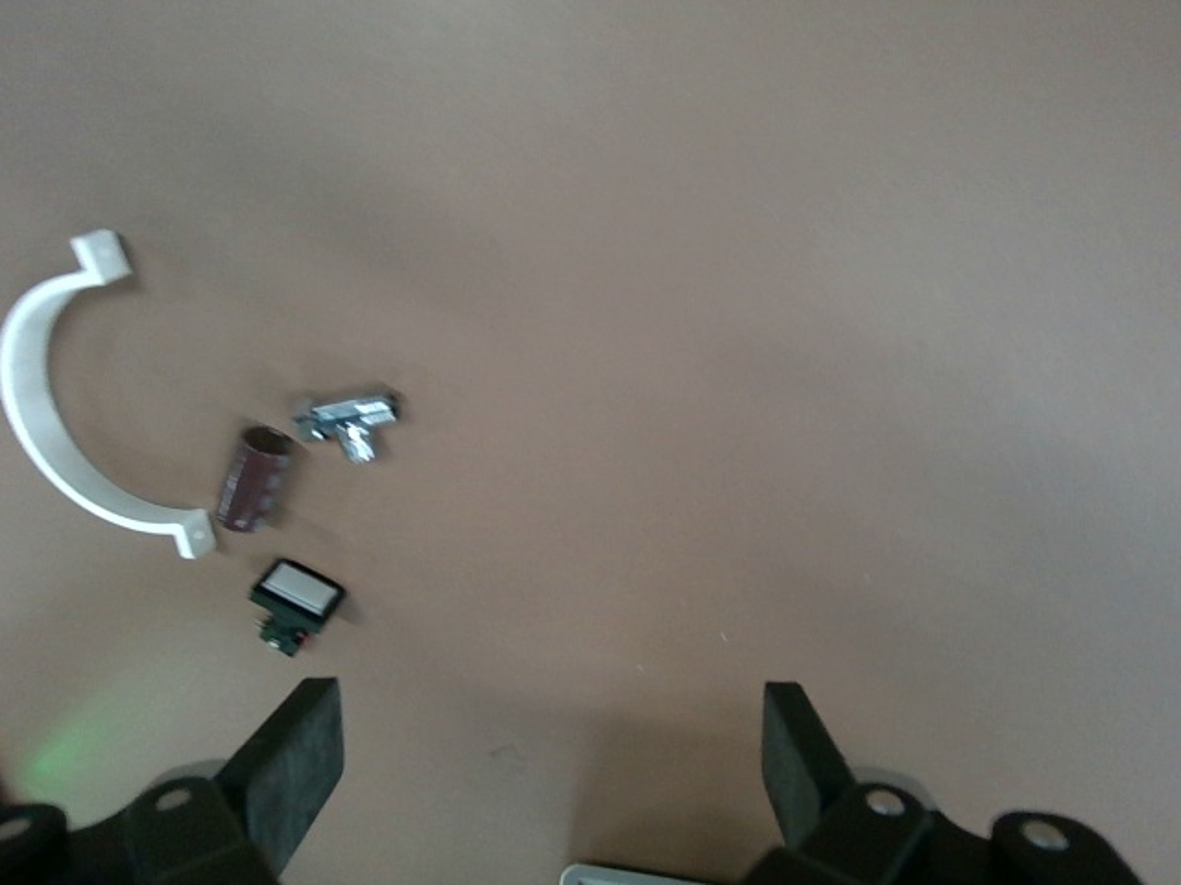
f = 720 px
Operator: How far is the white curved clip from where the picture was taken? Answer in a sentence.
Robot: In this image, the depth of the white curved clip is roughly 43.9 centimetres.
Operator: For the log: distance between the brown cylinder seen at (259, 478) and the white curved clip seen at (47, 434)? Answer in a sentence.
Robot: A string stretched from the brown cylinder to the white curved clip would measure 14.3 centimetres.
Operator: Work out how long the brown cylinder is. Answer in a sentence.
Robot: In real life, the brown cylinder is about 6.6 centimetres long.
